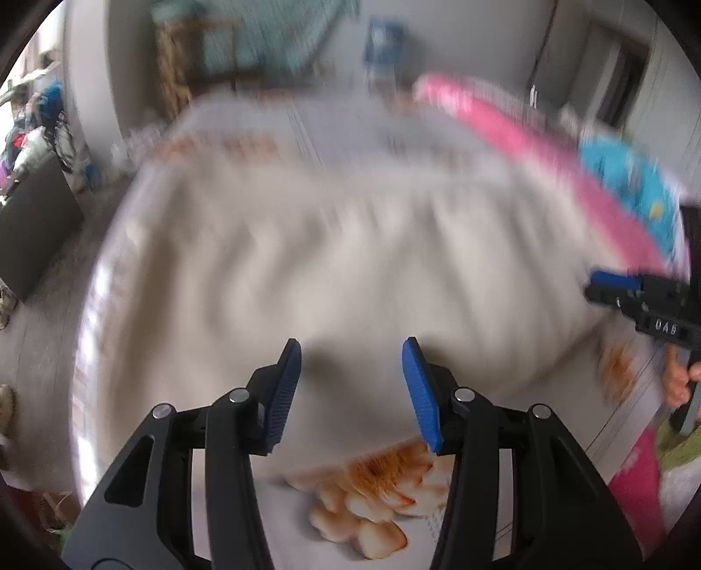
What is the distance between the camera and the spot at pixel (220, 226) (centimeters)? A rough figure will do. -> 17
what is distance of the spot at pixel (271, 144) to the camera
Answer in centimeters. A rough figure will do. -> 30
Depth-wise, the spot at pixel (331, 322) or the spot at pixel (294, 421): which comes first? -> spot at pixel (294, 421)
checking depth order, the spot at pixel (576, 256) or the spot at pixel (363, 251) nearer the camera? -> spot at pixel (363, 251)
